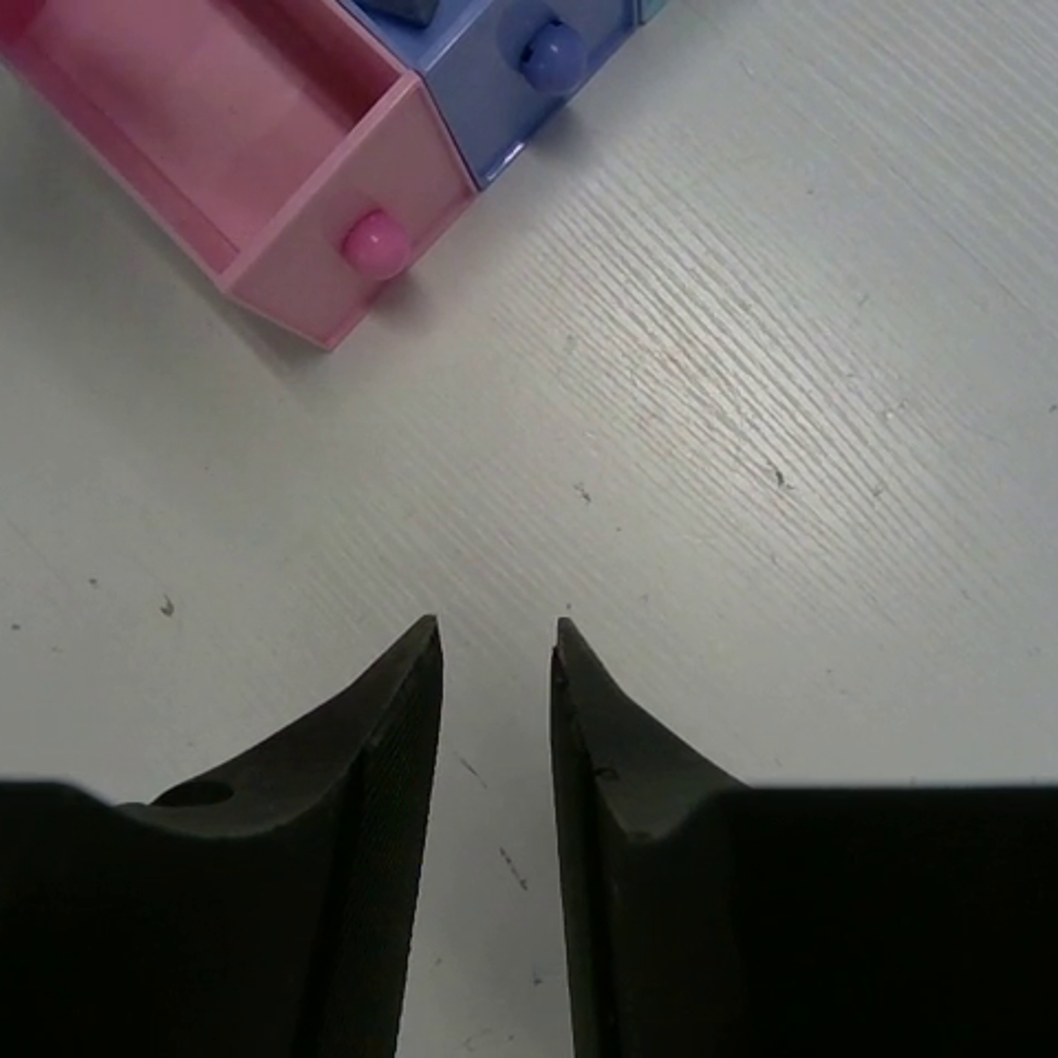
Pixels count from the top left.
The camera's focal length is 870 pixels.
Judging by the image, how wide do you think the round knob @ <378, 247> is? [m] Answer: approximately 0.019 m
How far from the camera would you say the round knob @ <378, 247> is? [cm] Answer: approximately 24.9 cm
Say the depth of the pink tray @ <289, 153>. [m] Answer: approximately 0.293 m
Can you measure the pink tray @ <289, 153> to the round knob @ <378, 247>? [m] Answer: approximately 0.075 m
